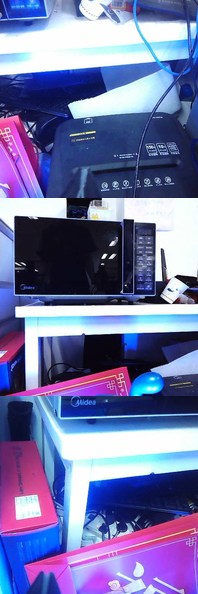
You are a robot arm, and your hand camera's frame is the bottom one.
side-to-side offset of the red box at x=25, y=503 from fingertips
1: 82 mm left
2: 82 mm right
1
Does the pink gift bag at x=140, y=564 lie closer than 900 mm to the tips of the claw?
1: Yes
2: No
1
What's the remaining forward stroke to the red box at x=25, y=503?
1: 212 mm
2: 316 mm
2
